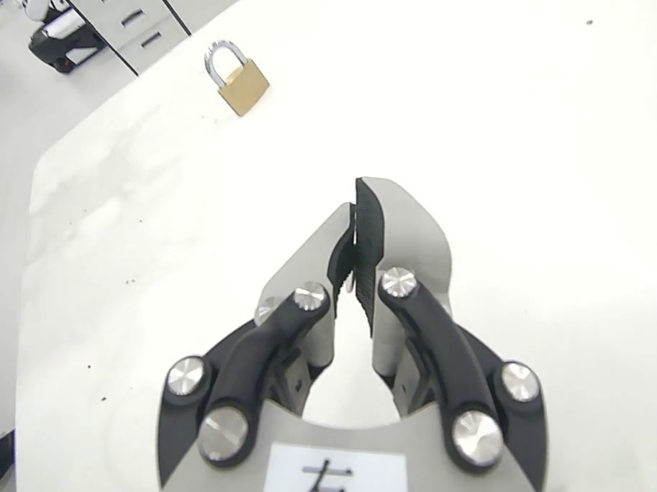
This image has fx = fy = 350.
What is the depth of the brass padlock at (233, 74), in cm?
31.7
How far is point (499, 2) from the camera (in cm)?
26.5
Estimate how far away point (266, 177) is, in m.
0.258
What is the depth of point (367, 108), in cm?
25.5
